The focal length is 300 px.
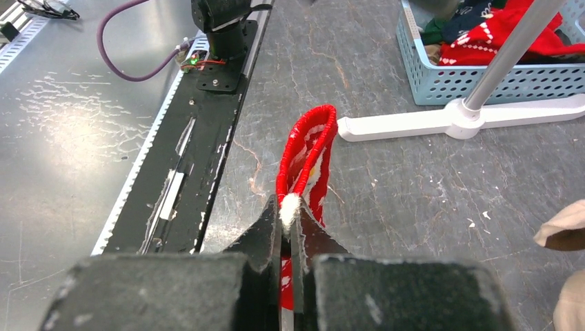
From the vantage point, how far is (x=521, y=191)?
38.9 cm

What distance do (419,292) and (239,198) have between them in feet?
1.244

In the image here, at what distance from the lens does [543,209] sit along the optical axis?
14.74 inches

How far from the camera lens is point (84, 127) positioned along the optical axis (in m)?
0.474

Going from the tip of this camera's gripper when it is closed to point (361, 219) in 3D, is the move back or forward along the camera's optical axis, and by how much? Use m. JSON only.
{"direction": "forward", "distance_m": 0.228}

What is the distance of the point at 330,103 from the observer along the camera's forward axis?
0.482 meters

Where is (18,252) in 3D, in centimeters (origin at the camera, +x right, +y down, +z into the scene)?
(-34.2, 10.8, 37.2)

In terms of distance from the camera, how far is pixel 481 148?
0.426 meters

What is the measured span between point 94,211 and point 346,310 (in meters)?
0.457

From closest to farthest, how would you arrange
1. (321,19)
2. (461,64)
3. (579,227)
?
(579,227) < (461,64) < (321,19)

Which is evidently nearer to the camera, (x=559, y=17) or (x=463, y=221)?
(x=463, y=221)

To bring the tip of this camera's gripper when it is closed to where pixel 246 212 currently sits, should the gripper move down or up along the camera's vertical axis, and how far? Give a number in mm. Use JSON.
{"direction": "down", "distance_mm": 43}

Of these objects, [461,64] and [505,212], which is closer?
[505,212]

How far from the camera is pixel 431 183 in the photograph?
15.77 inches

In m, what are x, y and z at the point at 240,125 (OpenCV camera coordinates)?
(-0.079, -0.063, 0.466)

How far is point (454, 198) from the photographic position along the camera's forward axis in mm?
387

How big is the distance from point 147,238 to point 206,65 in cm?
31.3

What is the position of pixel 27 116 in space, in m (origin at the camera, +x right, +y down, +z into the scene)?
(-0.437, -0.083, 0.492)

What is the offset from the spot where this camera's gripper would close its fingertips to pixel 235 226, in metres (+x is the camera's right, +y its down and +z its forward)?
(-0.069, 0.060, 0.231)

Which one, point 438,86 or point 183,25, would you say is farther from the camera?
point 183,25

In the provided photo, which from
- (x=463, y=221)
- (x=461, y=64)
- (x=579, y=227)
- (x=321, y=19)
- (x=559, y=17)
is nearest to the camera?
(x=579, y=227)

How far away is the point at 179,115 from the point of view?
0.477 meters

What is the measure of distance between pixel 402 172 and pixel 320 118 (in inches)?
12.02

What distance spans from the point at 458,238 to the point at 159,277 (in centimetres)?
40.1

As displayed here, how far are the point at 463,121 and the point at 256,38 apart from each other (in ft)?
1.286

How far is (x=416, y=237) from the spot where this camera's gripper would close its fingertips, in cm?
27.3

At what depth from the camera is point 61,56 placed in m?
0.571
